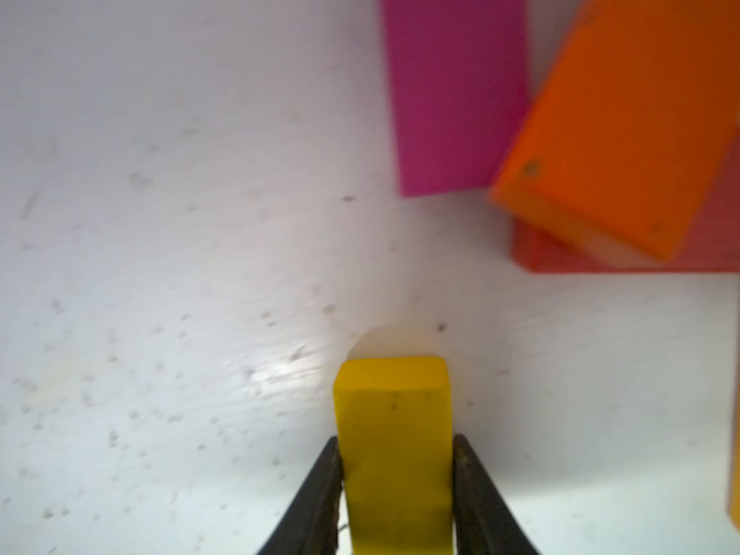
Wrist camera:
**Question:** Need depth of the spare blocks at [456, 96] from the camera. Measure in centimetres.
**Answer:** 7.1

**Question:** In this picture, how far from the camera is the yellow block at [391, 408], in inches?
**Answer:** 3.1

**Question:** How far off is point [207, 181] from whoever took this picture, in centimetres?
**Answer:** 8.4

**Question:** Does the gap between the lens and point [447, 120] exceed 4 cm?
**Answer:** yes

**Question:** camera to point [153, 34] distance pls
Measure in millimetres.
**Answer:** 78

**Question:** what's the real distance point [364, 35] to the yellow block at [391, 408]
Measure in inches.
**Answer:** 3.3

